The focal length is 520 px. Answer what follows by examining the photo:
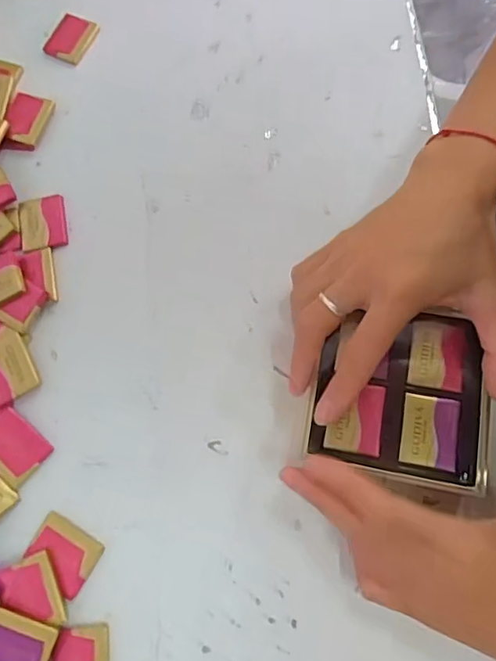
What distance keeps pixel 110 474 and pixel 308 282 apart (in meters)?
0.171

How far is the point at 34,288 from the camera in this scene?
0.357m

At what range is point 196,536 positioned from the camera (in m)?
0.331

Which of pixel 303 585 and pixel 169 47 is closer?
pixel 303 585

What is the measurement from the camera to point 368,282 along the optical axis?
277 mm

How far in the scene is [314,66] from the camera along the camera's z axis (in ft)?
1.241

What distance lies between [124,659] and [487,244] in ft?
1.008

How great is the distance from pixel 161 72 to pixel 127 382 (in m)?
0.244

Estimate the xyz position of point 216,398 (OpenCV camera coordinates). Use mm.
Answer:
(-20, 41, 344)

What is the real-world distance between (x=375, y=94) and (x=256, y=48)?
0.099 meters

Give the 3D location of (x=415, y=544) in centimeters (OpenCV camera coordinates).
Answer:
(8.2, 10.1, 27.1)

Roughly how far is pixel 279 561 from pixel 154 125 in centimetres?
31.1

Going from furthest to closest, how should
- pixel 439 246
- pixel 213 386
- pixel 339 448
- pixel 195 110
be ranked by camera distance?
pixel 195 110 > pixel 213 386 > pixel 339 448 > pixel 439 246

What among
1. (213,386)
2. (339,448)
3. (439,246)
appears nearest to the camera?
(439,246)

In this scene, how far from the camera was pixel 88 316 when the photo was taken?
35.5cm

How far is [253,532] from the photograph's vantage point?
32.8cm

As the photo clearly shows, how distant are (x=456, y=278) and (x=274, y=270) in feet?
0.400

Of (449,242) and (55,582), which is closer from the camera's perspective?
(449,242)

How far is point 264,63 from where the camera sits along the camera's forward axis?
0.381m

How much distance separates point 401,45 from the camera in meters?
0.376

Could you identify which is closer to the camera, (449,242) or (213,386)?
(449,242)

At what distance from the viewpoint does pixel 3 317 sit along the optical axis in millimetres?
357

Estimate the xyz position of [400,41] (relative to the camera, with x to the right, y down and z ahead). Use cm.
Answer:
(11.8, -22.3, 37.6)
